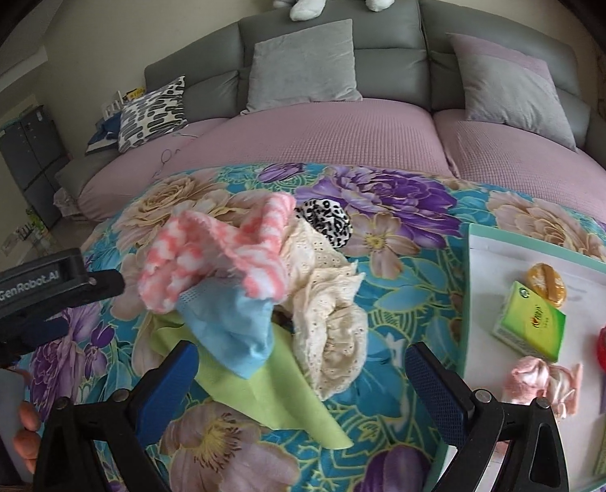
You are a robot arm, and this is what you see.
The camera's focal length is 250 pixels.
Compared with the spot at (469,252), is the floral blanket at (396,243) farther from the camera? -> yes
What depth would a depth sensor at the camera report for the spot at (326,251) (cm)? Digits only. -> 21.6
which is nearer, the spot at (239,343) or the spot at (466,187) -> spot at (239,343)
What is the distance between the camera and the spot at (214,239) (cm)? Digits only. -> 14.2
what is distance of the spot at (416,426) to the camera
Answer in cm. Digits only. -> 11.8
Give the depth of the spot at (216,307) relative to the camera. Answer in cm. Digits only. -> 14.0
